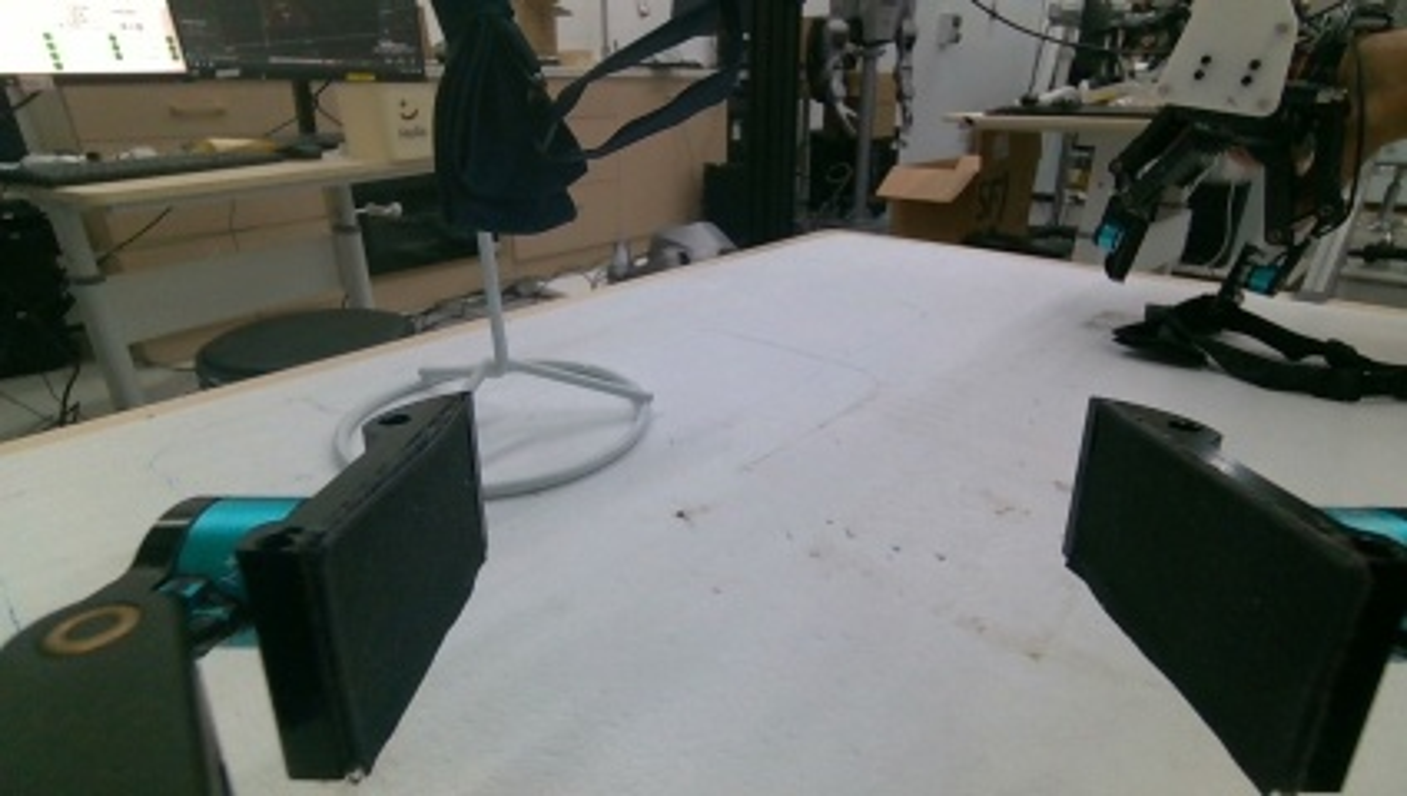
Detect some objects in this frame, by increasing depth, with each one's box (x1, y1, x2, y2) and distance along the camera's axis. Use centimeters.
- dark blue fabric bag: [431, 0, 740, 235], 18.0 cm
- black strap: [1115, 295, 1407, 401], 39.6 cm
- black round stool: [196, 308, 415, 388], 109.4 cm
- cardboard box: [332, 83, 435, 163], 144.9 cm
- cardboard box: [876, 133, 1042, 242], 236.7 cm
- cardboard box: [846, 73, 899, 139], 363.5 cm

